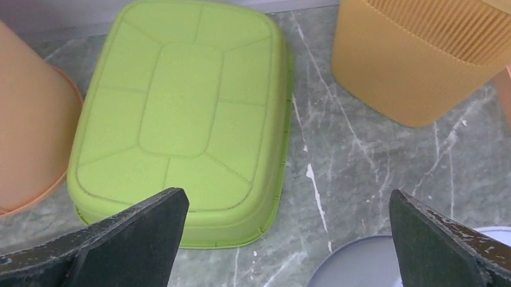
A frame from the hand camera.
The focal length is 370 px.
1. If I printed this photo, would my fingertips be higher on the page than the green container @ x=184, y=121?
No.
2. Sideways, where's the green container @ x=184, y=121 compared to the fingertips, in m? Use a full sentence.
The horizontal offset in the image from the tool tip to the green container @ x=184, y=121 is 0.142 m to the left.
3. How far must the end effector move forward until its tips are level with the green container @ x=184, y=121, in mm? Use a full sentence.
The approach depth from the fingertips to the green container @ x=184, y=121 is about 239 mm.
